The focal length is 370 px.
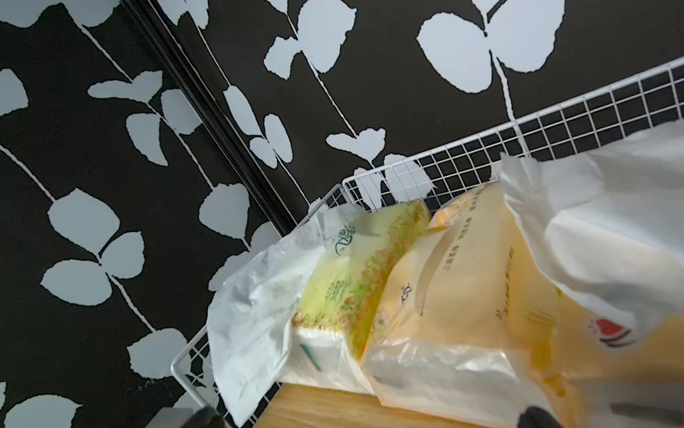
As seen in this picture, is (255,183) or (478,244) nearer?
(478,244)

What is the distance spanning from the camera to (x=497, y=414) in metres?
0.150

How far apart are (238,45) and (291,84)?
0.107 m

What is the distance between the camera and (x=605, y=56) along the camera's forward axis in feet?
0.927

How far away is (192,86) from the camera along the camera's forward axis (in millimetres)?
693

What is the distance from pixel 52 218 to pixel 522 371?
66.0cm

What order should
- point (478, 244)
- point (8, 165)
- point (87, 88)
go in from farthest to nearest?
1. point (87, 88)
2. point (8, 165)
3. point (478, 244)

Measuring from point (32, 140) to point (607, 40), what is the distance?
0.717 metres

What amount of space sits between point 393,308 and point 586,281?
3.29 inches

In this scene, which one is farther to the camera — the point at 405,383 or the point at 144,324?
the point at 144,324

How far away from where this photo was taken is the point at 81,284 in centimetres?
58.9

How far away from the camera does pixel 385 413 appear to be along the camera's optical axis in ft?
0.655

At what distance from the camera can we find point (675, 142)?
143 mm

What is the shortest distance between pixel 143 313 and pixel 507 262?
634mm

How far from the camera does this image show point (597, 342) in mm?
116

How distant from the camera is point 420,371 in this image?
161mm

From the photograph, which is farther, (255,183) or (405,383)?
(255,183)

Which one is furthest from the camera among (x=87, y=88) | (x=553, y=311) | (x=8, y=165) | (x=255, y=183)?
(x=255, y=183)

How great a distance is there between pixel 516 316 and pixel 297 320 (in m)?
0.125

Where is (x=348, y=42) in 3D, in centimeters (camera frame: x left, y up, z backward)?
(-0.9, 18.8, -43.7)

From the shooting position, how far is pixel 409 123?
44.7 centimetres

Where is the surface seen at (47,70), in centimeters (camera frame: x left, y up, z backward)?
(43.9, 20.1, -58.5)

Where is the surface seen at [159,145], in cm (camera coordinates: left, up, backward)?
(31.6, 11.1, -66.9)
